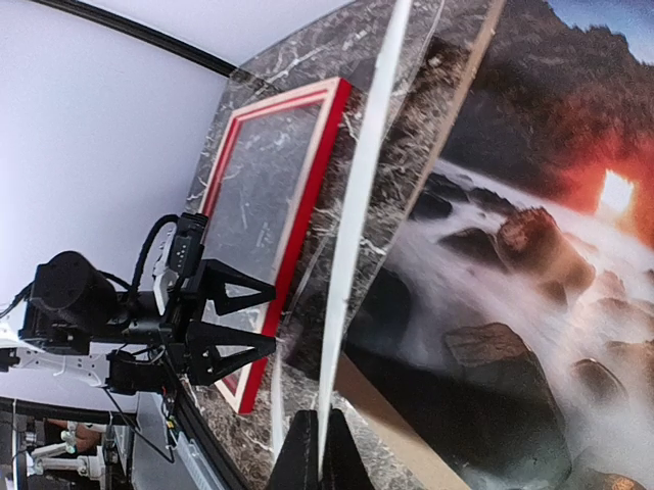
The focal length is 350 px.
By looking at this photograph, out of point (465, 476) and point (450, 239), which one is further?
point (450, 239)

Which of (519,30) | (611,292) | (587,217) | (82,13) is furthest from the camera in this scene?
(82,13)

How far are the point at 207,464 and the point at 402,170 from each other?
51.1cm

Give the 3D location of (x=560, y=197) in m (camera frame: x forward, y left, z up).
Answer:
(0.192, -0.160, 0.032)

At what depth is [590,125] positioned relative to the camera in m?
0.18

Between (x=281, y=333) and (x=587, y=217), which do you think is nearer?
(x=587, y=217)

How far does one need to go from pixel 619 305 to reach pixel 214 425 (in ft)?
1.72

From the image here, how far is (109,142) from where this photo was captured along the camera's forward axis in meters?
0.72

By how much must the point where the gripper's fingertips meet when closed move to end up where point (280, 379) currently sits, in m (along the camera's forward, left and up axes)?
(0.285, 0.043, -0.100)

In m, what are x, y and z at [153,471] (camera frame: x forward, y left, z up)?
(0.653, 0.391, -0.538)

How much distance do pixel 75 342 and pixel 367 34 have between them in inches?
19.99

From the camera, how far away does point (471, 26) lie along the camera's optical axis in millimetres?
274

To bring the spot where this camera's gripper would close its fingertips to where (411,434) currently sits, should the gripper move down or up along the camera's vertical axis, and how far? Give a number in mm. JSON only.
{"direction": "down", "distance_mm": 92}

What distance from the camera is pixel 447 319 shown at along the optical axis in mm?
240

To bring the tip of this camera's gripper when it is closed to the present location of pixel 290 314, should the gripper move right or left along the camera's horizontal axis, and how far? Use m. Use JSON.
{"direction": "left", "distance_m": 0.031}

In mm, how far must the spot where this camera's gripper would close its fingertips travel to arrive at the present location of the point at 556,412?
167

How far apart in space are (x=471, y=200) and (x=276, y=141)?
0.35 metres

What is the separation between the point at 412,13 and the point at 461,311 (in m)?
0.34

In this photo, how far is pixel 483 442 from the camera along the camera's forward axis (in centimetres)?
19.1

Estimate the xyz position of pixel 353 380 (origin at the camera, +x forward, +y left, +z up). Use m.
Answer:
(0.293, -0.031, -0.119)

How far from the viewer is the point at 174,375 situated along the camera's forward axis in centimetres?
63.9

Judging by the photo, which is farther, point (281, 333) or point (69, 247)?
point (69, 247)

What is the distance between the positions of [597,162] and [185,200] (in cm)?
86.4

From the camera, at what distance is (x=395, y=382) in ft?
0.85

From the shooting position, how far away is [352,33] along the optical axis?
1.406ft

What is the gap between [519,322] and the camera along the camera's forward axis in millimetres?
198

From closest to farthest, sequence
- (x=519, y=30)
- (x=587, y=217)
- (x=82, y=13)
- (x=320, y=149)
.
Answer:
(x=587, y=217) → (x=519, y=30) → (x=320, y=149) → (x=82, y=13)
